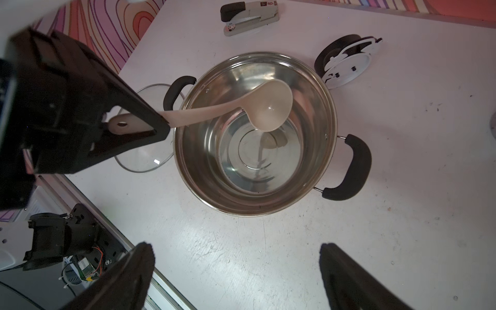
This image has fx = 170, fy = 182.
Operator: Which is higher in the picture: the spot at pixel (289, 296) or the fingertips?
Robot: the fingertips
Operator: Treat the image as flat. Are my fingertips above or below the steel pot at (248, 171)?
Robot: below
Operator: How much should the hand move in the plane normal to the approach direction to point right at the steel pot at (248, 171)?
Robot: right 18 millimetres, down 114 millimetres
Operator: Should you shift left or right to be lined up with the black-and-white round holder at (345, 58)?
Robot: right
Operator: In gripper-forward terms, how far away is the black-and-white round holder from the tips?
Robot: 273 millimetres
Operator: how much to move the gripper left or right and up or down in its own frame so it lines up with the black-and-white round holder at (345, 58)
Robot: right 179 millimetres, up 93 millimetres
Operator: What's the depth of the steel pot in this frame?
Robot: 383 millimetres
